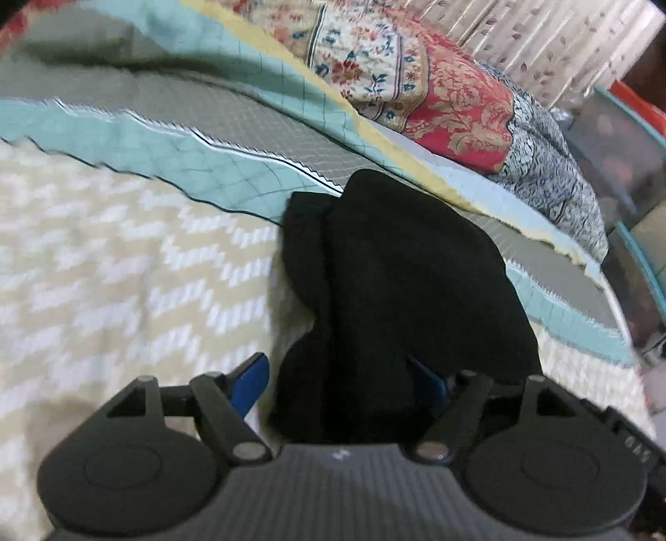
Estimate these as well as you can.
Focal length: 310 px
[INFO] the surface at [137, 234] camera distance: 6.6 in
[INFO] the surface at [545, 334] camera range: 12.3 in
[INFO] the surface at [131, 117] z-depth: 8.9 in
[INFO] the surface at [365, 282] camera distance: 6.9 in
[INFO] distance camera to the surface at [572, 137]: 34.2 in
[INFO] the surface at [121, 117] z distance from camera: 8.7 in
[INFO] the surface at [589, 174] distance from lens: 30.6 in
